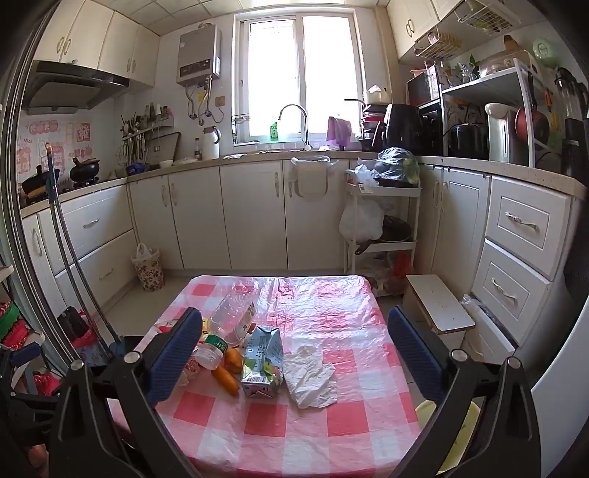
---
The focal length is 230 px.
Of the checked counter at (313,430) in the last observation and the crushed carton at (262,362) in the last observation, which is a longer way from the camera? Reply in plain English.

Between the crushed carton at (262,362) in the last observation and the checked counter at (313,430) in the last observation, the one that lies farther from the camera is the crushed carton.

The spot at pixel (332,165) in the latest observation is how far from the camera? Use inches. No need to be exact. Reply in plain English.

The distance from the camera to the spot at pixel (332,165) in the latest observation is 45 in.

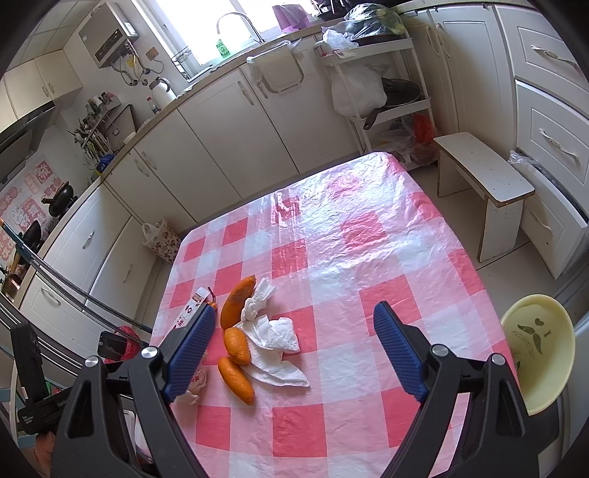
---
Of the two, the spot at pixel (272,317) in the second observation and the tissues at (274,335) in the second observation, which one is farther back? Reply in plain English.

Looking at the spot at pixel (272,317) in the second observation and the tissues at (274,335) in the second observation, the one further back is the spot at pixel (272,317) in the second observation.

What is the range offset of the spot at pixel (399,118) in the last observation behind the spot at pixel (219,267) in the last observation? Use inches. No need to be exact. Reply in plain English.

The depth of the spot at pixel (399,118) in the last observation minus the depth of the spot at pixel (219,267) in the last observation comes out to 20 in.

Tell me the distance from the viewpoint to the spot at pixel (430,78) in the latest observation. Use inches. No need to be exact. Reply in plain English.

The estimated depth of the spot at pixel (430,78) in the latest observation from the camera is 24 in.

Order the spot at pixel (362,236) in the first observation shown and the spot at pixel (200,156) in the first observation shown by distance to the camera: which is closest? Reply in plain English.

Of the spot at pixel (362,236) in the first observation shown and the spot at pixel (200,156) in the first observation shown, the one in front from the camera's view is the spot at pixel (362,236) in the first observation shown.

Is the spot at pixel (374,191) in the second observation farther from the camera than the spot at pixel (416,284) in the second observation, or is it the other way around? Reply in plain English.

Of the spot at pixel (374,191) in the second observation and the spot at pixel (416,284) in the second observation, the one farther from the camera is the spot at pixel (374,191) in the second observation.

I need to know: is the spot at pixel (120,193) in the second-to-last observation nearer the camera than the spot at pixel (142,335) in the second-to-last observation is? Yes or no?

no

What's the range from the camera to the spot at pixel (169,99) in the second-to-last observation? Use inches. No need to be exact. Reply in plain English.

The camera is separated from the spot at pixel (169,99) in the second-to-last observation by 57 in.

